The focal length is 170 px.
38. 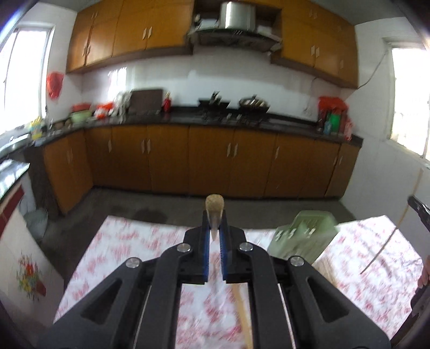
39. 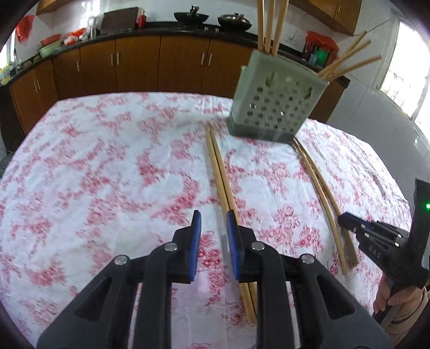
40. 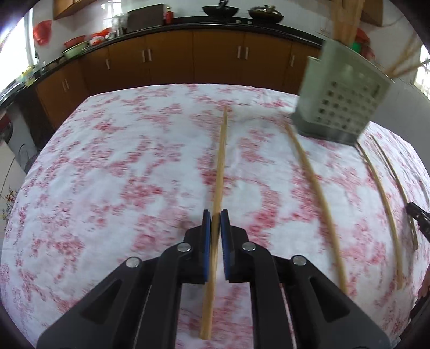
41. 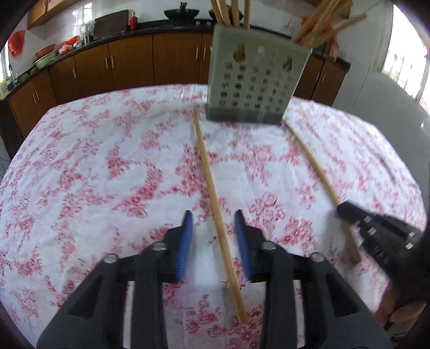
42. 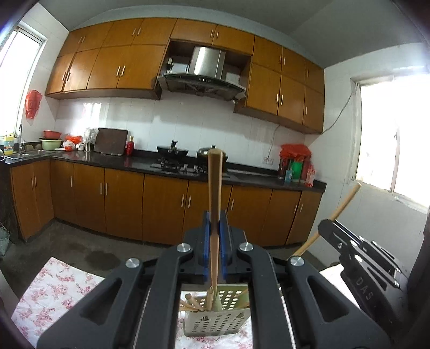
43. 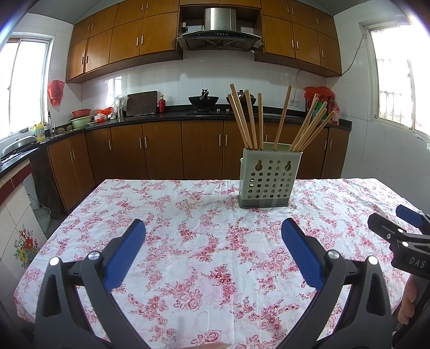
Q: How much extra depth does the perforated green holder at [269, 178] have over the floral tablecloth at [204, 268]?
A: about 0.12 meters
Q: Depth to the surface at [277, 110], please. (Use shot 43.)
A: about 1.85 meters
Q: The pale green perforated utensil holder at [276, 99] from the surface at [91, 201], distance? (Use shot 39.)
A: about 0.27 meters
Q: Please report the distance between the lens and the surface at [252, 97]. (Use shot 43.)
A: about 1.49 meters
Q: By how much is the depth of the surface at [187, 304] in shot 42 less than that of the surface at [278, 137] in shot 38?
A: 1.11 meters
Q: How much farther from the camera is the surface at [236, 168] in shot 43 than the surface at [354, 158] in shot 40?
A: 1.39 meters
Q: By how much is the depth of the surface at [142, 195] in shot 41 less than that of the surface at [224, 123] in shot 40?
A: 0.06 meters
